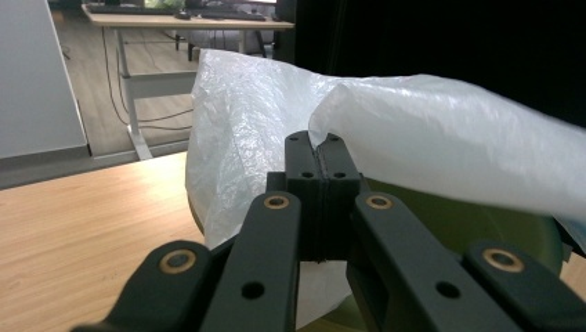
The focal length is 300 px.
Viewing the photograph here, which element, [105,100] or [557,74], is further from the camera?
[105,100]

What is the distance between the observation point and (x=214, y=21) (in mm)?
1523

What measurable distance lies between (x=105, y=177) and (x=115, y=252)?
17.6cm

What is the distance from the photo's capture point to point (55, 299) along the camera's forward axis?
30.3cm

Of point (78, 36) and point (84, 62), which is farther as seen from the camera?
point (78, 36)

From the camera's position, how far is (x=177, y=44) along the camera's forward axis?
413.7 cm

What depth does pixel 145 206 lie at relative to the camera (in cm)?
43.6

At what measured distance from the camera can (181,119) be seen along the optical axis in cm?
219.1

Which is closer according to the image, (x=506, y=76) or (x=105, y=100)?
(x=506, y=76)

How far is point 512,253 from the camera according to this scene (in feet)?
0.20

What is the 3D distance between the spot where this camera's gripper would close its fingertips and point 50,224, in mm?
432

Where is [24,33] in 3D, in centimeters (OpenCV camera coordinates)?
(-116.1, -57.1, 129.0)

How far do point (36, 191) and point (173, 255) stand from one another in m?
0.52

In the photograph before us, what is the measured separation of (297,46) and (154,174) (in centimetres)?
142.5

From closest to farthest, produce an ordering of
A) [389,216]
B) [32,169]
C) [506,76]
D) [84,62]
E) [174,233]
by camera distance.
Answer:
[389,216] → [174,233] → [506,76] → [32,169] → [84,62]

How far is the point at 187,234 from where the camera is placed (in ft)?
1.30

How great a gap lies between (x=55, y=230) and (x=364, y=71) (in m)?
1.55

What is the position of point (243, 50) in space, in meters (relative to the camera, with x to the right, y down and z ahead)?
(-0.328, -0.773, 2.005)

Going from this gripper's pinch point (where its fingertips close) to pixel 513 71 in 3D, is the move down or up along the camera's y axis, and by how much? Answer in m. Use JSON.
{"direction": "up", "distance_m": 0.308}

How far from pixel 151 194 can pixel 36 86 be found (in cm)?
141.8

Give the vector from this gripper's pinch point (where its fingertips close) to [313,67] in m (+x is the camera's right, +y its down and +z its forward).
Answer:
(0.115, -0.581, 1.668)

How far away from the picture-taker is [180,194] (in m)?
0.47

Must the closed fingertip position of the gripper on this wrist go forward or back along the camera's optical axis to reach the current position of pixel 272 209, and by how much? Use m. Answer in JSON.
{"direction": "back", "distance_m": 0.038}

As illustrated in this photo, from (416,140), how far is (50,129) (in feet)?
6.20

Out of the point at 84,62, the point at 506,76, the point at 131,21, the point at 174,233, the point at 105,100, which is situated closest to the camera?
the point at 174,233

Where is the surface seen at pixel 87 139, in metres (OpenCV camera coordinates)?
(-1.224, -0.161, 1.777)

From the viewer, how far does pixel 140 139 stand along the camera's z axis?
1.79 meters
